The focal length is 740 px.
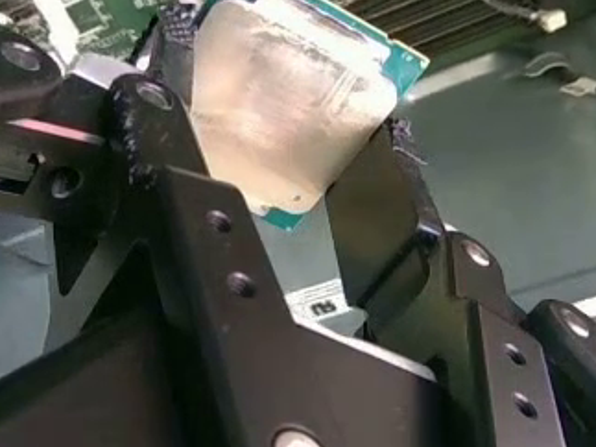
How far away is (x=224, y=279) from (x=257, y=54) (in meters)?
0.070

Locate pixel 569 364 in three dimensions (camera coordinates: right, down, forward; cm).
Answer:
(3.8, 2.0, 11.1)

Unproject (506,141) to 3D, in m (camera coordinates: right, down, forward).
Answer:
(0.080, -0.032, 0.290)

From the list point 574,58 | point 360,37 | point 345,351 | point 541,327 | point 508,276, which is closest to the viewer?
point 345,351

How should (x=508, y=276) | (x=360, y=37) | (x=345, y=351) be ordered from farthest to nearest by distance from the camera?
(x=508, y=276) → (x=360, y=37) → (x=345, y=351)

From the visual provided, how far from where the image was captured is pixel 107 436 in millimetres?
65

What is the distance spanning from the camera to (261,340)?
0.074 meters

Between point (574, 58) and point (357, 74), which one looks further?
point (574, 58)

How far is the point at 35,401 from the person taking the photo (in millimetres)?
63

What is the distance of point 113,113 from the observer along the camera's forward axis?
0.347ft

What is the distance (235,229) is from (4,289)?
29.1cm

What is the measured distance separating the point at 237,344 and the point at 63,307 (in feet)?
0.134

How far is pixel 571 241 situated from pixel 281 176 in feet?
0.413

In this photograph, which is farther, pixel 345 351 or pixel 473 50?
pixel 473 50

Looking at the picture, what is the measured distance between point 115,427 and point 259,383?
13mm

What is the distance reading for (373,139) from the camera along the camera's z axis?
0.151 m

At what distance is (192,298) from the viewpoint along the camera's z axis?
75 millimetres

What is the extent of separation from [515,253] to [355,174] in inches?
4.49

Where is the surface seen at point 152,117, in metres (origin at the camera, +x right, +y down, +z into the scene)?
(-0.021, -0.016, 0.105)

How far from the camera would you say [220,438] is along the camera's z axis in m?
0.064

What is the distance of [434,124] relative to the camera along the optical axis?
1.026ft

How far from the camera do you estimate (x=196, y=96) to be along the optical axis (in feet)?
0.468

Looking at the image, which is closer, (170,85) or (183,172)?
(183,172)
